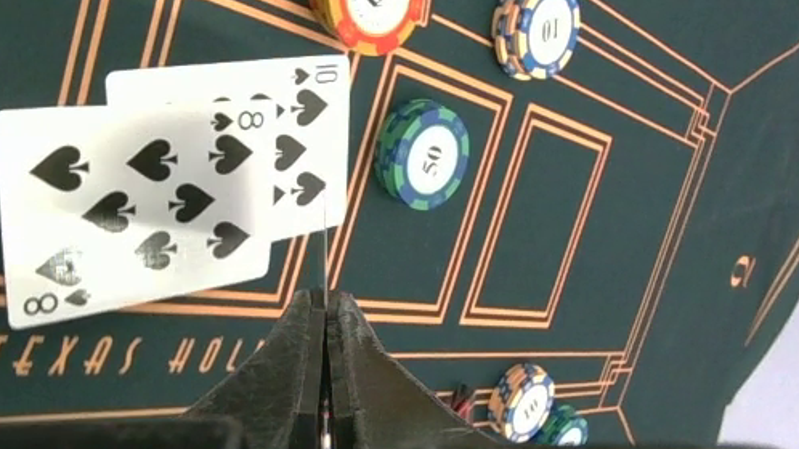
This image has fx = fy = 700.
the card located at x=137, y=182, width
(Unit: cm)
about 6.1 cm
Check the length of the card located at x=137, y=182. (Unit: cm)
about 8.6 cm
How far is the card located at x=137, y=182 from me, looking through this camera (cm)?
about 20.9 cm
